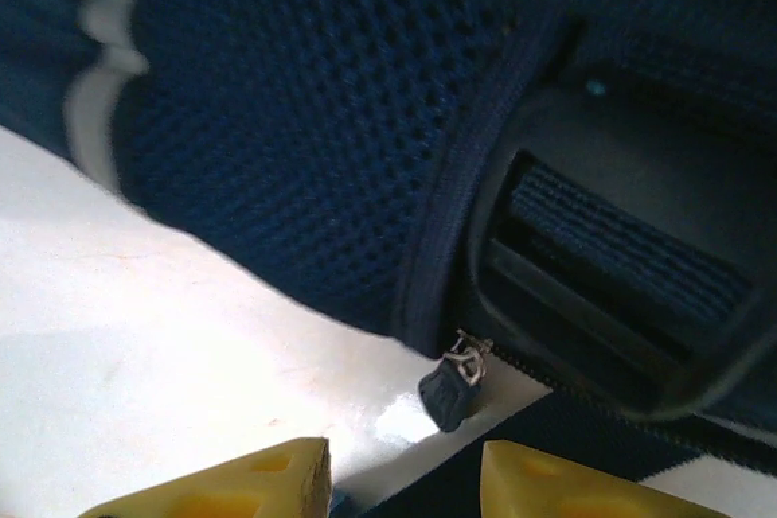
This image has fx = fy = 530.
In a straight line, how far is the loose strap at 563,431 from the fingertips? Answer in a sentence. The loose strap at 563,431 is located 0.039 metres from the end effector's fingertips.
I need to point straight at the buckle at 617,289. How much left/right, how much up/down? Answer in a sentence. Before approaching the buckle at 617,289, the arm must first move 0.023 metres to the right and 0.044 metres up.
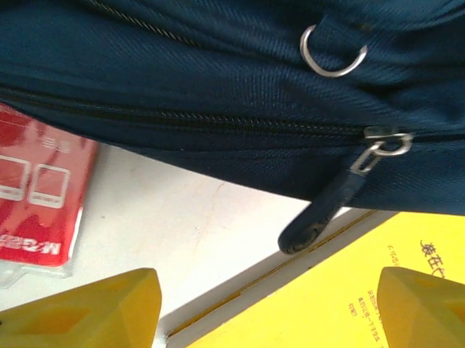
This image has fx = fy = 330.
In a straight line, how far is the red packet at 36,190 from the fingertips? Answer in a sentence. The red packet at 36,190 is located 0.120 metres from the end effector's fingertips.
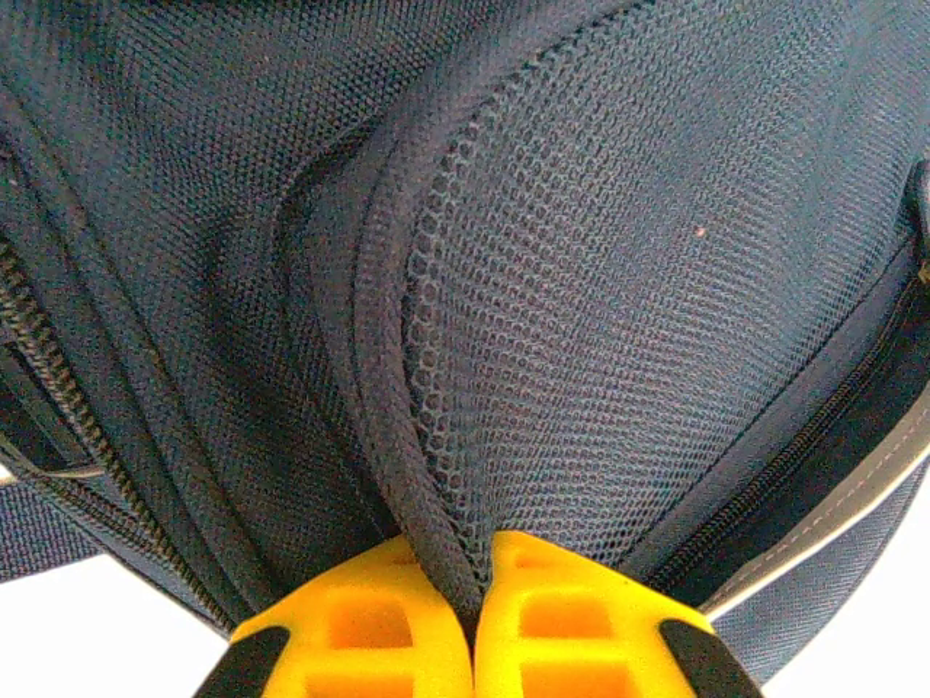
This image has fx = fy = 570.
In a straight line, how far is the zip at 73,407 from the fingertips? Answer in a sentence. The zip at 73,407 is located 0.063 metres from the end effector's fingertips.
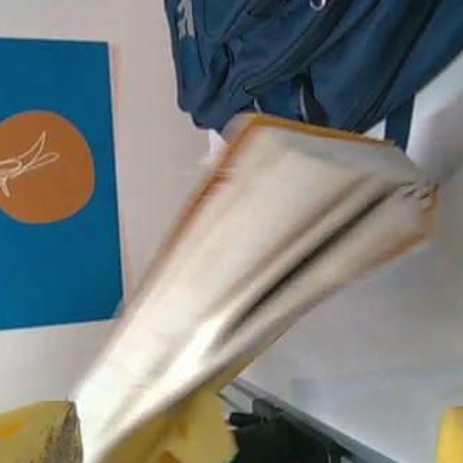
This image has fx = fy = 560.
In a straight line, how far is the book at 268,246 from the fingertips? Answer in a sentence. The book at 268,246 is located 0.043 metres from the end effector's fingertips.
